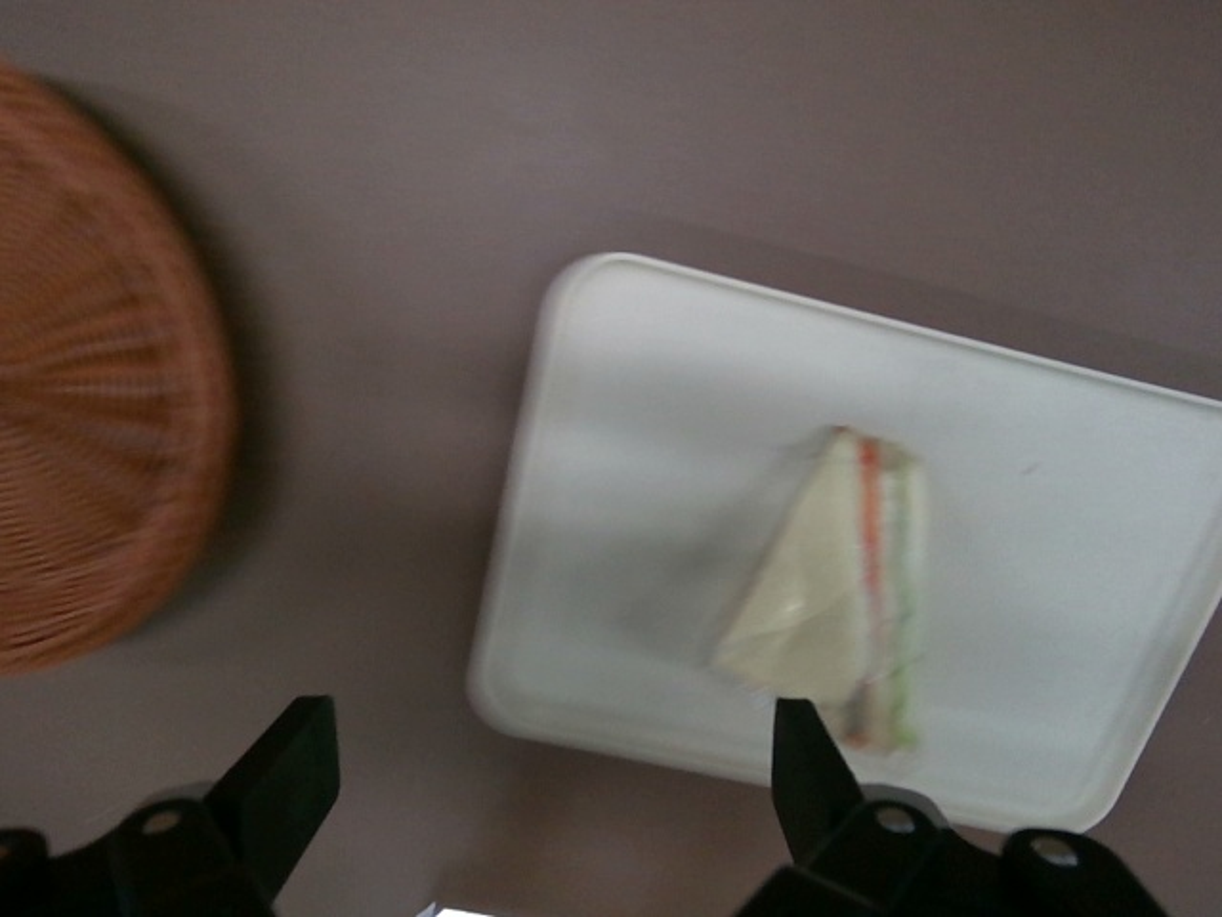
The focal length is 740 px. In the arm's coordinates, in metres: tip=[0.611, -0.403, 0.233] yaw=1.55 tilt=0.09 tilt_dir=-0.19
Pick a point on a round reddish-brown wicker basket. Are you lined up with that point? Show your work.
Round reddish-brown wicker basket: pixel (117, 386)
Going straight down, the gripper lands at: (596, 460)
Gap right in the picture ~ -0.234 m
Gap up in the picture ~ 0.043 m
Picture right, in the arm's axes = (cos(yaw), sin(yaw)) = (cos(1.55), sin(1.55)) = (0.021, 1.000)
Picture up, in the arm's axes = (-sin(yaw), cos(yaw)) = (-1.000, 0.021)
Move = gap right * picture right + gap up * picture up = -0.234 * (0.021, 1.000) + 0.043 * (-1.000, 0.021) = (-0.048, -0.233) m
New position = tip + move = (0.611, -0.403) + (-0.048, -0.233) = (0.563, -0.636) m
Distance to move = sqrt((-0.048)**2 + (-0.233)**2) = 0.238 m
Lined up (within 0.02 m)? 0.238 >= 0.02, so no
